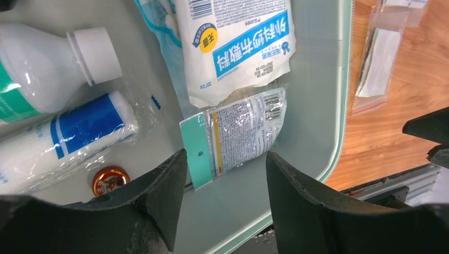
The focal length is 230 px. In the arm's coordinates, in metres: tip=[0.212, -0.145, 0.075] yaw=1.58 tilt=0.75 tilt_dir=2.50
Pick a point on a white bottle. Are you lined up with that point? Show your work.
White bottle: at (47, 58)
Going straight down, the gripper lands at: (202, 137)
Offset right in the picture ≈ -0.085 m
Offset up in the picture ≈ 0.061 m
Picture right, in the arm's axes = (cos(yaw), sin(yaw)) = (cos(1.58), sin(1.58)) = (-0.009, 1.000)
Picture up, in the arm's axes = (-sin(yaw), cos(yaw)) = (-1.000, -0.009)
Move = offset right × picture right + offset up × picture up = -0.085 × (-0.009, 1.000) + 0.061 × (-1.000, -0.009) = (-0.060, -0.086) m
Goal = tip + move = (0.212, -0.145) + (-0.060, -0.086) = (0.152, -0.231) m
Length of the move = √((-0.060)² + (-0.086)²) = 0.105 m
Lined up (within 0.02 m)? 0.105 ≥ 0.02, so no
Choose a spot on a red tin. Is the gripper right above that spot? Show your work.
Red tin: at (110, 180)
Going straight down, the gripper lands at: (202, 137)
Offset right in the picture ≈ -0.068 m
Offset up in the picture ≈ -0.026 m
Picture right, in the arm's axes = (cos(yaw), sin(yaw)) = (cos(1.58), sin(1.58)) = (-0.009, 1.000)
Picture up, in the arm's axes = (-sin(yaw), cos(yaw)) = (-1.000, -0.009)
Move = offset right × picture right + offset up × picture up = -0.068 × (-0.009, 1.000) + (-0.026) × (-1.000, -0.009) = (0.027, -0.068) m
Goal = tip + move = (0.212, -0.145) + (0.027, -0.068) = (0.239, -0.213) m
Length of the move = √(0.027² + (-0.068)²) = 0.073 m
Lined up (within 0.02 m)? 0.073 ≥ 0.02, so no
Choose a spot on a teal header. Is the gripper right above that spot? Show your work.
Teal header: at (198, 150)
Going straight down, the gripper lands at: (202, 137)
Offset right in the picture ≈ -0.002 m
Offset up in the picture ≈ -0.012 m
Picture right, in the arm's axes = (cos(yaw), sin(yaw)) = (cos(1.58), sin(1.58)) = (-0.009, 1.000)
Picture up, in the arm's axes = (-sin(yaw), cos(yaw)) = (-1.000, -0.009)
Move = offset right × picture right + offset up × picture up = -0.002 × (-0.009, 1.000) + (-0.012) × (-1.000, -0.009) = (0.012, -0.002) m
Goal = tip + move = (0.212, -0.145) + (0.012, -0.002) = (0.224, -0.147) m
Length of the move = √(0.012² + (-0.002)²) = 0.012 m
Lined up (within 0.02 m)? 0.012 < 0.02, so yes
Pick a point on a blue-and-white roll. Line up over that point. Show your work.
Blue-and-white roll: at (69, 132)
Going straight down, the gripper lands at: (202, 137)
Offset right in the picture ≈ -0.085 m
Offset up in the picture ≈ 0.020 m
Picture right, in the arm's axes = (cos(yaw), sin(yaw)) = (cos(1.58), sin(1.58)) = (-0.009, 1.000)
Picture up, in the arm's axes = (-sin(yaw), cos(yaw)) = (-1.000, -0.009)
Move = offset right × picture right + offset up × picture up = -0.085 × (-0.009, 1.000) + 0.020 × (-1.000, -0.009) = (-0.019, -0.085) m
Goal = tip + move = (0.212, -0.145) + (-0.019, -0.085) = (0.193, -0.230) m
Length of the move = √((-0.019)² + (-0.085)²) = 0.087 m
Already lined up (within 0.02 m)? 0.087 ≥ 0.02, so no
